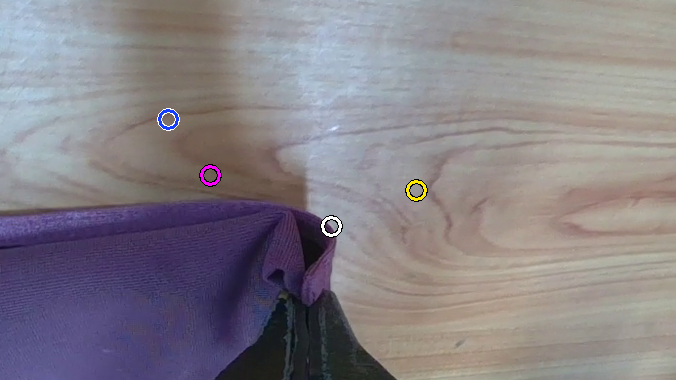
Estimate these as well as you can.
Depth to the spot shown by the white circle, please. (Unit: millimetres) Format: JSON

{"result_mm": 156}

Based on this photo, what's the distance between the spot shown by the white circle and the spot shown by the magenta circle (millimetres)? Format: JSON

{"result_mm": 33}

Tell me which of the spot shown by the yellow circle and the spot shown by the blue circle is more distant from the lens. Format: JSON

{"result": "spot shown by the yellow circle"}

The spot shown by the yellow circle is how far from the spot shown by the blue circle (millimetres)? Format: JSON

{"result_mm": 62}

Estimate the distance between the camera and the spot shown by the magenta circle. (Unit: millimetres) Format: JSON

{"result_mm": 140}

